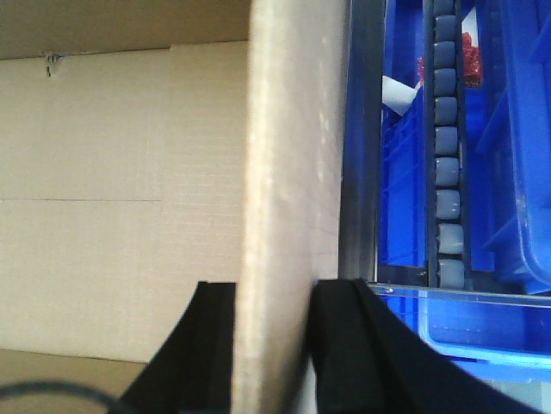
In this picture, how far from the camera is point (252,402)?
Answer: About 6.9 cm.
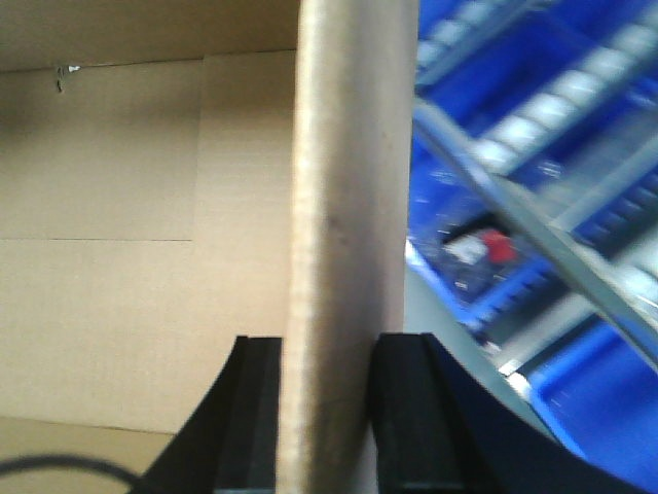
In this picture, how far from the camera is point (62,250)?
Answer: About 36.5 cm.
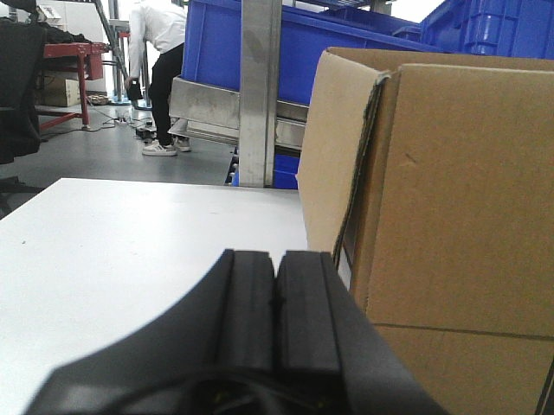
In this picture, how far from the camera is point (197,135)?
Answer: About 81.2 cm.
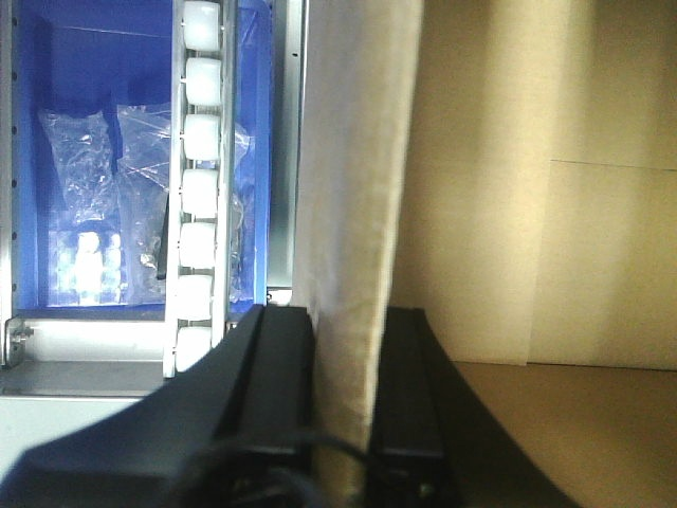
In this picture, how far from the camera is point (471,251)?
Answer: About 33.0 cm.
